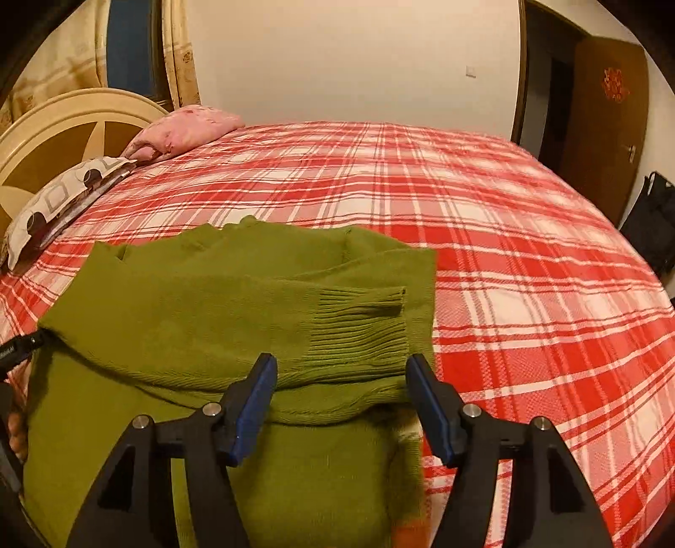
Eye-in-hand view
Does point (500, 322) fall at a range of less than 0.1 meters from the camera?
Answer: no
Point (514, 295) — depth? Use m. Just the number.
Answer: 0.214
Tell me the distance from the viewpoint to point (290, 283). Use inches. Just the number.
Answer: 8.4
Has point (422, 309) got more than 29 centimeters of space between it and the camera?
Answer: no
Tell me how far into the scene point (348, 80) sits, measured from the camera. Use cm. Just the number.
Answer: 141.7
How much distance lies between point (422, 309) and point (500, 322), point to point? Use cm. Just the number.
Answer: 7.9
